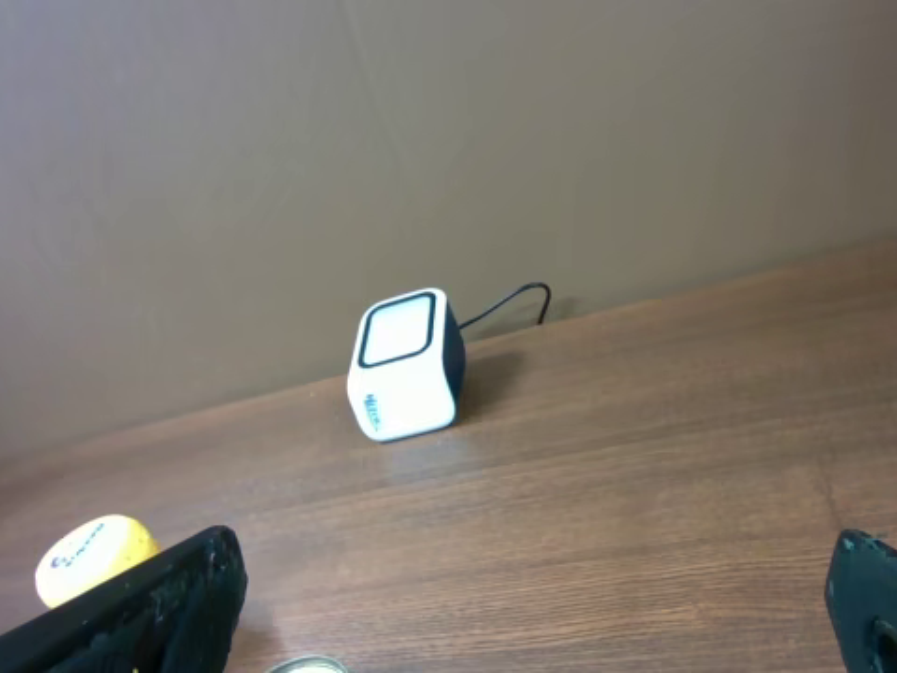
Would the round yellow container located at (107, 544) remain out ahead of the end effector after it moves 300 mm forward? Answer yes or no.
no
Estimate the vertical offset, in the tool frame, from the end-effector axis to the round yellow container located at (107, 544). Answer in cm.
down: 17.7 cm
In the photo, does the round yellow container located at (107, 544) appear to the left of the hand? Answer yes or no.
yes
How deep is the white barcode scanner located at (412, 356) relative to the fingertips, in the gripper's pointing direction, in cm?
38.6 cm
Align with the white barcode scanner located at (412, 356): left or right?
left
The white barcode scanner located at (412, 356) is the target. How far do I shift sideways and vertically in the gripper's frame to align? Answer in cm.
left: 10.8 cm, down: 15.8 cm
